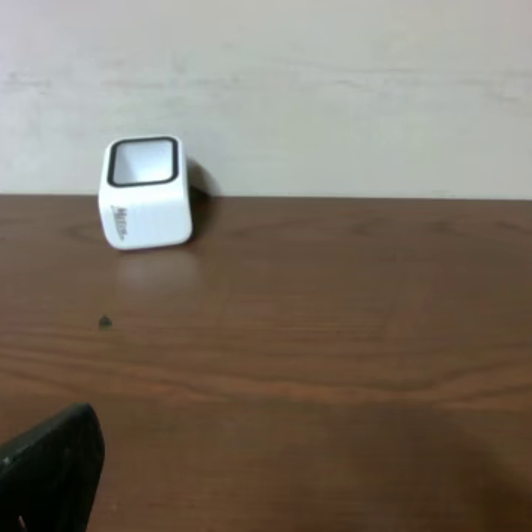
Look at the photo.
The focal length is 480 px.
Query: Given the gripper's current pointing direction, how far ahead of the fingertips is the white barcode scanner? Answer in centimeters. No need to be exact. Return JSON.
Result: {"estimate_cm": 38}
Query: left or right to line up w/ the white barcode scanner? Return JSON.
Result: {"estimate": "left"}
